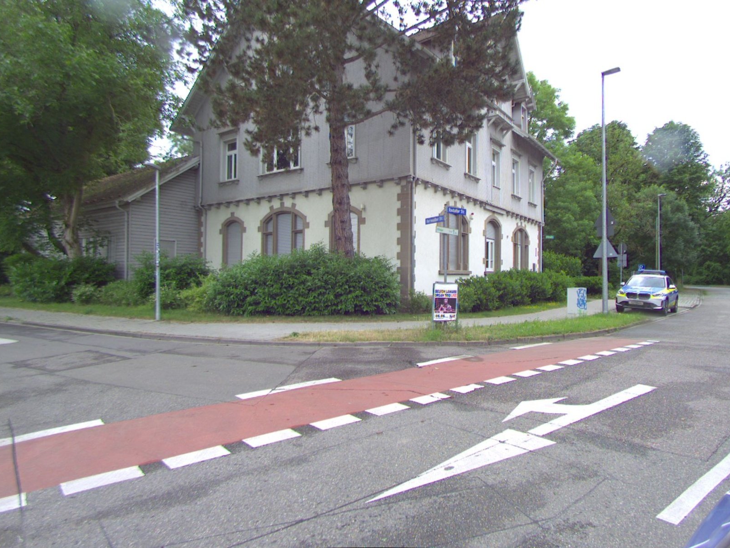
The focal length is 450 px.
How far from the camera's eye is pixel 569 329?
37.6 ft

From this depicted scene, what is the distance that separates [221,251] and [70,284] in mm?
6509

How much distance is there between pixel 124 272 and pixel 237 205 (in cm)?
594

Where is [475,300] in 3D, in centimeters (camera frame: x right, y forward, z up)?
(395, 1613, -90)

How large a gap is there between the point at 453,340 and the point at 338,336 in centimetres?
259

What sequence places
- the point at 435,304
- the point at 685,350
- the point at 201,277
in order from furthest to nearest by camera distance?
the point at 201,277 > the point at 435,304 > the point at 685,350

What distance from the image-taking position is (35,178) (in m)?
21.1

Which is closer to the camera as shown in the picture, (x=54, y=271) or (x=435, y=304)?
(x=435, y=304)

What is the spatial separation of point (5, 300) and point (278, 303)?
1685 centimetres

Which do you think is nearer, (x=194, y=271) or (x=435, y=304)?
(x=435, y=304)

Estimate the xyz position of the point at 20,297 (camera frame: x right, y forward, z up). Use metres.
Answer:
(-15.46, 20.79, -1.03)

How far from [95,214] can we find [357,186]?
14.7 m

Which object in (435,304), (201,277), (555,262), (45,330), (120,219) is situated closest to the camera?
(435,304)

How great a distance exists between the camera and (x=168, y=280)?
17345 mm

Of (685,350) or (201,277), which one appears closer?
(685,350)

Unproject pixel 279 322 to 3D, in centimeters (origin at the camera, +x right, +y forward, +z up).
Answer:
(-241, 1291, -131)

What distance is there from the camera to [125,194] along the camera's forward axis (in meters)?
20.8

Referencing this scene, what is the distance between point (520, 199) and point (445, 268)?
9648mm

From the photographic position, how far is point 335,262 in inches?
533

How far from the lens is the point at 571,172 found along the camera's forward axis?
1881 inches

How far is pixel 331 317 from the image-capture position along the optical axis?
43.7ft

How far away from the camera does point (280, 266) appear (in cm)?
1382

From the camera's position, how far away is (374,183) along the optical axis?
1714 centimetres
